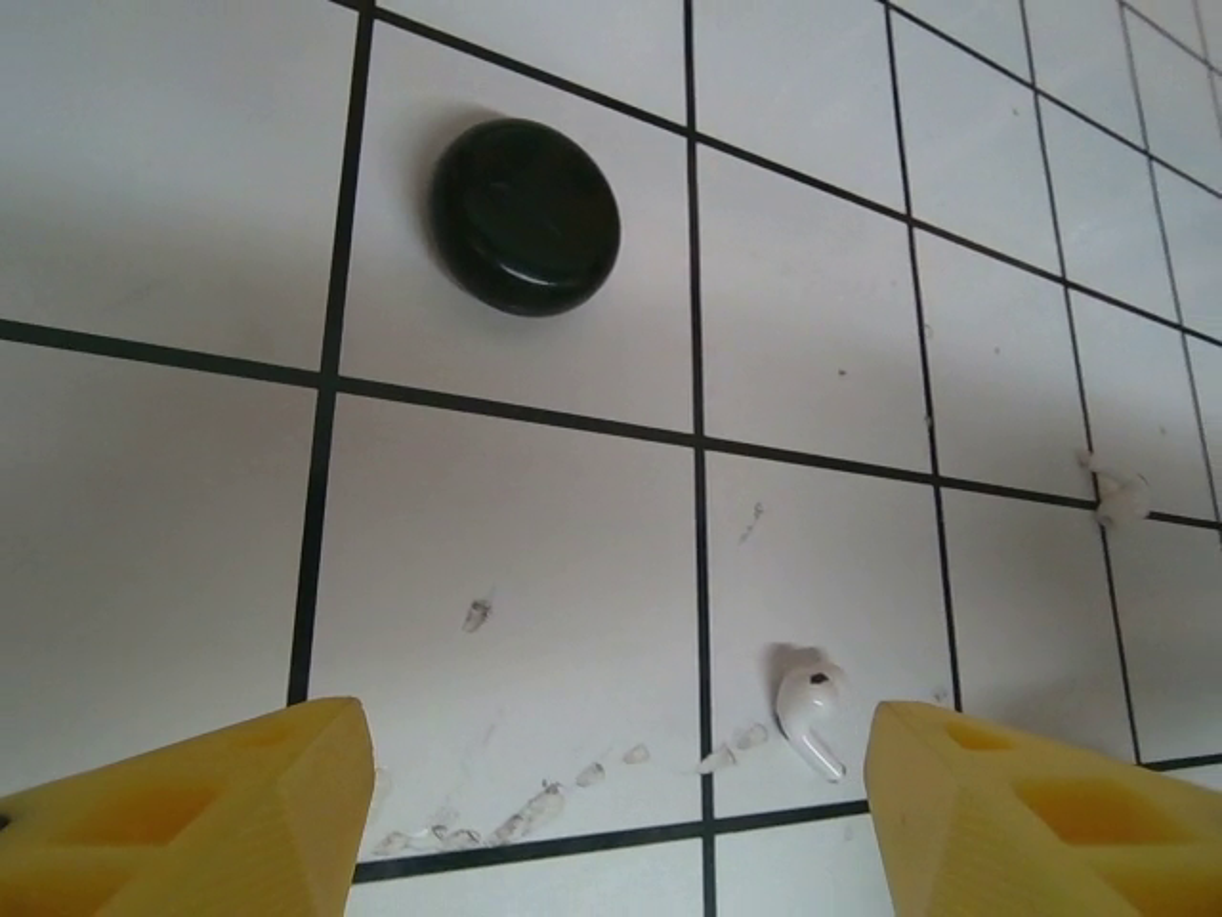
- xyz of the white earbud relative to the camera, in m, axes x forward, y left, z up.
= [0.204, -0.055, -0.064]
